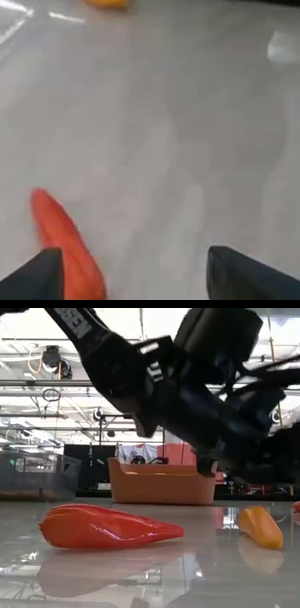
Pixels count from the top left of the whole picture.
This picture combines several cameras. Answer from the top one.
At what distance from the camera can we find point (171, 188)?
0.179 meters

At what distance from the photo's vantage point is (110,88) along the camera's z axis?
23.3cm

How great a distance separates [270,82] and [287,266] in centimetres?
11.3

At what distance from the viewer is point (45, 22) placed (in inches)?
11.48

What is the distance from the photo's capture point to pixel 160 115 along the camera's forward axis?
0.707ft

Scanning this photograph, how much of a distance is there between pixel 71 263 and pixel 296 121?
125 millimetres

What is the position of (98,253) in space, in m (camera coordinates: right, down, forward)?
(-0.017, 0.034, 0.152)

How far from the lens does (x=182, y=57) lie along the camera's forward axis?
0.848 feet

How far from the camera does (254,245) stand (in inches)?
6.21

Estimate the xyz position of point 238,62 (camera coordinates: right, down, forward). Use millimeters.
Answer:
(45, -45, 255)

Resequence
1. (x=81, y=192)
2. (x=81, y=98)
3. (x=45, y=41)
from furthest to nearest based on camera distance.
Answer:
(x=45, y=41) > (x=81, y=98) > (x=81, y=192)

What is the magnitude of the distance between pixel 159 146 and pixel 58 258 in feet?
0.351

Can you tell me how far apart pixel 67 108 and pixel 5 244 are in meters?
0.083

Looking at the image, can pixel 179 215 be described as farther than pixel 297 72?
No

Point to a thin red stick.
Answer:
(65, 254)

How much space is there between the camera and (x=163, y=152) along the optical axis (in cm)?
19.5

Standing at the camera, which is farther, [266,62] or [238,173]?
[266,62]

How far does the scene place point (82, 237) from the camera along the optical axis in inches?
6.18
